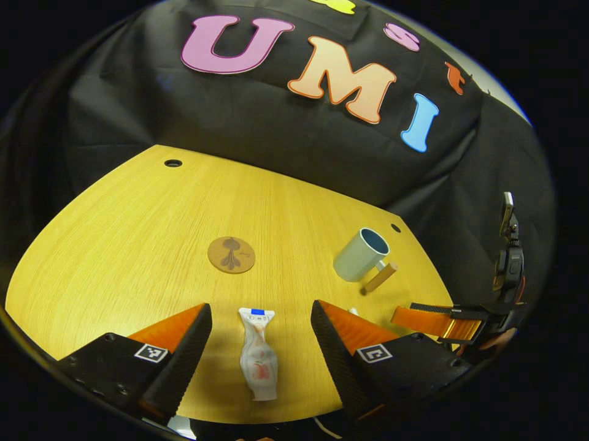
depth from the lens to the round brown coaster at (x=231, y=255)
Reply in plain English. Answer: That's 30 cm.
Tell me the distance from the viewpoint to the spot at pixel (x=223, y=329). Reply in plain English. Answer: It's about 20 cm away.
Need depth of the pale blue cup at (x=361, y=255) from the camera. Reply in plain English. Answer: 33 cm or so.
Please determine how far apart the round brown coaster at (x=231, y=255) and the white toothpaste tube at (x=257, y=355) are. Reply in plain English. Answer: Estimated: 19 cm.
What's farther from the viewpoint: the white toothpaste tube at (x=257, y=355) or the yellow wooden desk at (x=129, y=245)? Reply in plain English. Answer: the yellow wooden desk
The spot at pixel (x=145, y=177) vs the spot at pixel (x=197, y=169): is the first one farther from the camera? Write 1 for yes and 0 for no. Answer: 0
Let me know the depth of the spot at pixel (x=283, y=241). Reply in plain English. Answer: Looks like 39 cm.
